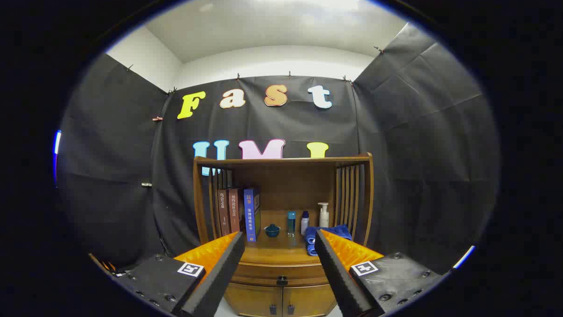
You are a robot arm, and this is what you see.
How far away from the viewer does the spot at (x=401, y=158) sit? That's 75.6 cm.
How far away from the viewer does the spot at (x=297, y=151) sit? That's 104.8 cm.
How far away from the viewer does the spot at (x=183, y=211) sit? That's 97.9 cm.
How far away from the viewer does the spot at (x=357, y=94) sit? That's 116.5 cm.
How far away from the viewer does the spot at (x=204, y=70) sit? That's 136.9 cm.
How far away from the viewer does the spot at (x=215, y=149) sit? That's 106.8 cm.
